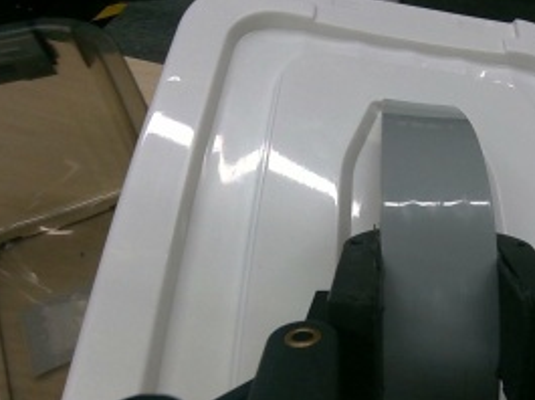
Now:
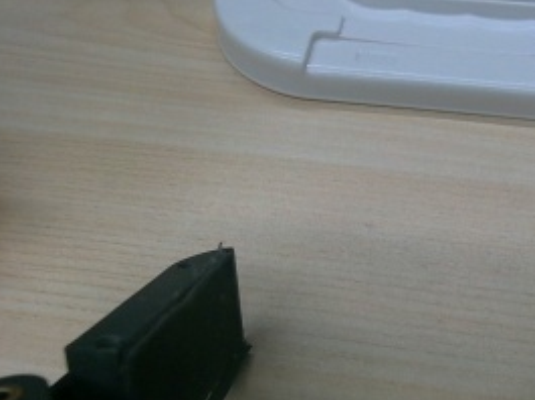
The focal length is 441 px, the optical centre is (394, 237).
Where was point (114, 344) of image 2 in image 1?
on the gripper
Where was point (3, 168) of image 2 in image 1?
out of view
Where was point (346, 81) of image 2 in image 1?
out of view
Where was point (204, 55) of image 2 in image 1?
out of view
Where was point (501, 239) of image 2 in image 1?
out of view
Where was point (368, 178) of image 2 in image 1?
out of view
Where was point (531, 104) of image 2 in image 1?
out of view
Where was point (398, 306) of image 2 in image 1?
out of view
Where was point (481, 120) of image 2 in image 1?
out of view
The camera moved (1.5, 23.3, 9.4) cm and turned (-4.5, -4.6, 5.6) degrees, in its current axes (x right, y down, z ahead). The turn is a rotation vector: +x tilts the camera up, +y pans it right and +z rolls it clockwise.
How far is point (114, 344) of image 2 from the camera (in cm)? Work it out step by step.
In image 1: it moves with the camera, so can't triangulate
Depth by eye ≈ 5.6 cm
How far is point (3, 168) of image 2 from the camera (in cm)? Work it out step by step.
In image 1: out of view, so can't triangulate
Depth by eye ≈ 12.1 cm
